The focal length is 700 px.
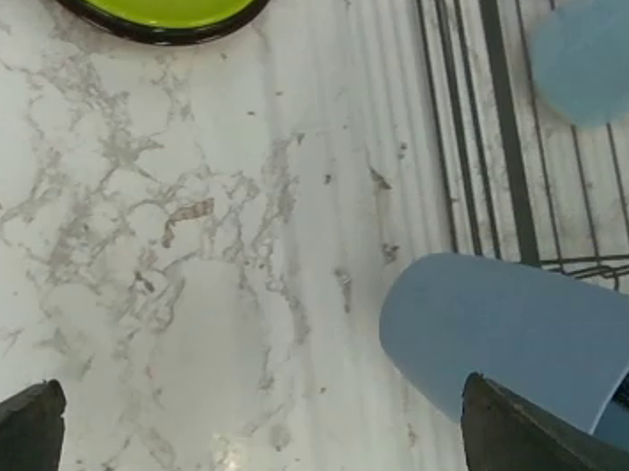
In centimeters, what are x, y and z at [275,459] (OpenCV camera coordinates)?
(-2.1, 12.4, 37.4)

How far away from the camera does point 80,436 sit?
0.338 m

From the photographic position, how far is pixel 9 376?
1.091 ft

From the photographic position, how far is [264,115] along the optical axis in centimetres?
42.2

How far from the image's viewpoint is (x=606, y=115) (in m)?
0.472

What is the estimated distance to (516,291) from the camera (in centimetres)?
26.1

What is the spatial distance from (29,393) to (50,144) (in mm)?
266

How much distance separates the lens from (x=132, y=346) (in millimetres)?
359

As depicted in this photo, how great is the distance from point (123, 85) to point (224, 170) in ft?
0.239

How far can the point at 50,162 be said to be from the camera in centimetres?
36.7

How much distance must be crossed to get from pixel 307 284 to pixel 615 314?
0.202 m

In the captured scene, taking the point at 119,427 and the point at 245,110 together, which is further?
the point at 245,110

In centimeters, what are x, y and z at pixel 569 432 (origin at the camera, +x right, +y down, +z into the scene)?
(4.0, 3.1, 11.0)

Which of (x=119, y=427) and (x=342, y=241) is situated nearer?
(x=119, y=427)

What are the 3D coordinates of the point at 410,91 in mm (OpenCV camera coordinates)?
(61, -92, 467)

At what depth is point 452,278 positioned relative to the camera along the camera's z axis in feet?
0.933

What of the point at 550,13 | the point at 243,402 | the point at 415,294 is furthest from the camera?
the point at 550,13

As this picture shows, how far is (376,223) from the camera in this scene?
43.3 cm

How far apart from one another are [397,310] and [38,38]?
0.809 ft

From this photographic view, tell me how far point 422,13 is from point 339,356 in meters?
0.240

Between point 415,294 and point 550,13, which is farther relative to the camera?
point 550,13

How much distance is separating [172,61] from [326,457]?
244mm

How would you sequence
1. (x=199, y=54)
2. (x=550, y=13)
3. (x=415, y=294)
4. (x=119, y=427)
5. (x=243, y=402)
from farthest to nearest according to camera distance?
(x=550, y=13), (x=199, y=54), (x=243, y=402), (x=119, y=427), (x=415, y=294)
